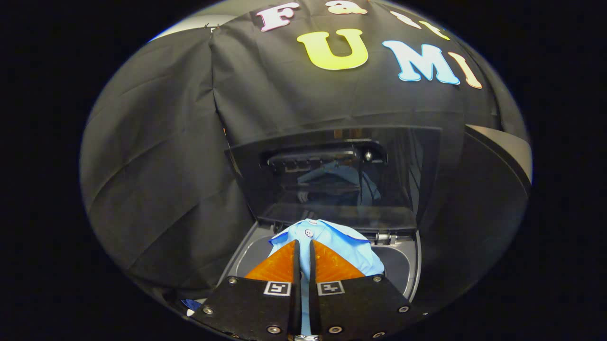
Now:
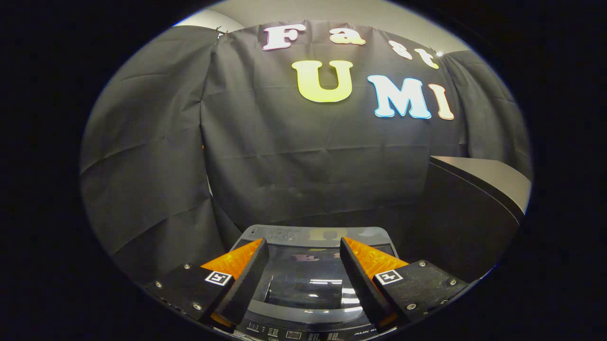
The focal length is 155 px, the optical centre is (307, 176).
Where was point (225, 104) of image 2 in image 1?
[237, 87]
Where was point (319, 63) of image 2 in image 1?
[326, 33]
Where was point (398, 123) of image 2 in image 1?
[426, 88]
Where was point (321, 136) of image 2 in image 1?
[344, 104]
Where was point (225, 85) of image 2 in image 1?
[232, 69]
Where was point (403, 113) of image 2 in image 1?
[430, 78]
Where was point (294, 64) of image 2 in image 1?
[299, 38]
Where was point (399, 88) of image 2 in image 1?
[419, 53]
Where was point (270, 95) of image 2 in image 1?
[282, 69]
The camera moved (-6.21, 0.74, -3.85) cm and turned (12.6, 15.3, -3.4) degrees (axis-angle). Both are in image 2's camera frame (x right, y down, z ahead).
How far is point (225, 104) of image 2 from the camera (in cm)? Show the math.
In image 1: (237, 87)
Lens distortion: too large to triangulate
Depth ~ 59.0 cm
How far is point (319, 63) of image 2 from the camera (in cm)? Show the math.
In image 1: (326, 33)
Lens distortion: too large to triangulate
Depth ~ 62.0 cm
